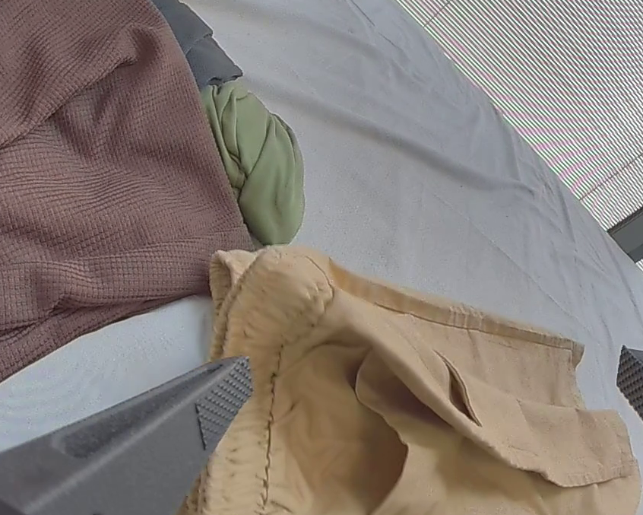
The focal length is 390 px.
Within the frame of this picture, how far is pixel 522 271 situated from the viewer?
1.669 ft

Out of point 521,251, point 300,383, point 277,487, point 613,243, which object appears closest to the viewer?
point 277,487

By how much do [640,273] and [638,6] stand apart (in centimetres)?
90.7

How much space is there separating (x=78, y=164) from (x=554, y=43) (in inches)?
46.91

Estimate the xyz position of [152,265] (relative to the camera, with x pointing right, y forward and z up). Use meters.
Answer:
(-0.079, 0.188, -0.006)

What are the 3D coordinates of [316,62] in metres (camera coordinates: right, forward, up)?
(-0.014, 0.442, 0.231)

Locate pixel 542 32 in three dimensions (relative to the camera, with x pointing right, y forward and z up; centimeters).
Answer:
(61.6, 88.0, 63.4)

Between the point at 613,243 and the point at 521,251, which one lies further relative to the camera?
the point at 613,243

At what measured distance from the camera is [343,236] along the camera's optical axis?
13.29 inches

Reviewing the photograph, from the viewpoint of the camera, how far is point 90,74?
184mm

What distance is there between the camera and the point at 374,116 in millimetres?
464

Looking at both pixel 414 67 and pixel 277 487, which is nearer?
pixel 277 487

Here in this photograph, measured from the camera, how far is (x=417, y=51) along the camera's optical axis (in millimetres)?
756

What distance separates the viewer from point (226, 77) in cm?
26.5

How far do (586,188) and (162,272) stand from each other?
1371 millimetres

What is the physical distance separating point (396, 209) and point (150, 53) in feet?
0.897

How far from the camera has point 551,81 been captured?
0.958 meters

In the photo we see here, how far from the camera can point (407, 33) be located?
78.9 centimetres

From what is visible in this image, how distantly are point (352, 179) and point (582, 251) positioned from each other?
0.672 metres

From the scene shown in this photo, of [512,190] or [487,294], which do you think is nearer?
[487,294]

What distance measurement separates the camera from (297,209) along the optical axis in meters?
0.283

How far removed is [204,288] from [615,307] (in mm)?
854

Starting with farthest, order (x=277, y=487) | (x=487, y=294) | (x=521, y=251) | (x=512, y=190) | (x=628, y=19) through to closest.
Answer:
(x=628, y=19) → (x=512, y=190) → (x=521, y=251) → (x=487, y=294) → (x=277, y=487)
